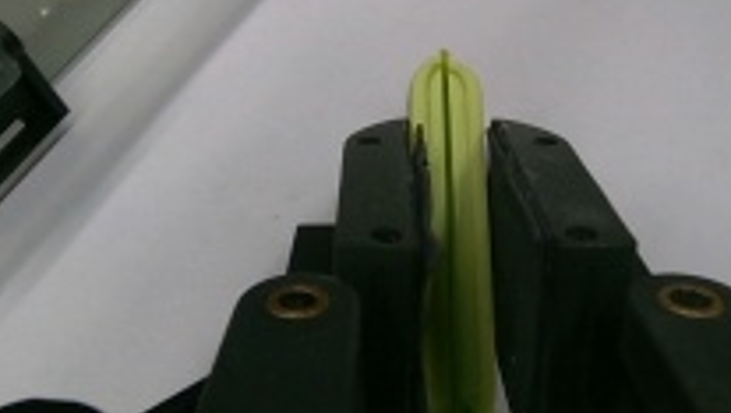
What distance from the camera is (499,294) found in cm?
9.3

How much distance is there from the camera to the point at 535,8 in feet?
0.494

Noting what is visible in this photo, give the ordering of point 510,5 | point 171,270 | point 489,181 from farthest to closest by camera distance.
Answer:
point 510,5 → point 171,270 → point 489,181

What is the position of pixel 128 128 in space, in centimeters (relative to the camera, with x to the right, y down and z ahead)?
(-4.3, -1.4, 14.3)

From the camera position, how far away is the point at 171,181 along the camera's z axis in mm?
138

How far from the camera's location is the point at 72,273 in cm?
13.1

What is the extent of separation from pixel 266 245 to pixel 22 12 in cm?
5.7

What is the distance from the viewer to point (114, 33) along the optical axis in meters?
0.153

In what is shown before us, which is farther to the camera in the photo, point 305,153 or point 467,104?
point 305,153

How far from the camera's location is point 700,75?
0.465 feet

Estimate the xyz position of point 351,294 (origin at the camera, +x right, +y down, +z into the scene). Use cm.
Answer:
(-0.1, 0.8, 7.3)

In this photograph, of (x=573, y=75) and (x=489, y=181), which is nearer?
(x=489, y=181)

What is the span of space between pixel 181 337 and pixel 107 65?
0.058m

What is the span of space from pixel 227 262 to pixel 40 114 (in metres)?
0.043

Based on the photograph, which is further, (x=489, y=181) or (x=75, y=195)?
(x=75, y=195)

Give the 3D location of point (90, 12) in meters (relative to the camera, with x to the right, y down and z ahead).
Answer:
(-0.052, -0.037, 0.146)

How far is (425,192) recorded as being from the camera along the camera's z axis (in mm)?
95

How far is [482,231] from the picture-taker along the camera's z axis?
97mm

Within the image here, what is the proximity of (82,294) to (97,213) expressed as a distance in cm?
1.5

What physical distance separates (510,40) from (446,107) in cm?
5.5

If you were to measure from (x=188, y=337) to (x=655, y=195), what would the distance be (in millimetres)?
82

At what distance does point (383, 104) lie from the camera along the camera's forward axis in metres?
0.142

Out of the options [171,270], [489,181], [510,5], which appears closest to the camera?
[489,181]
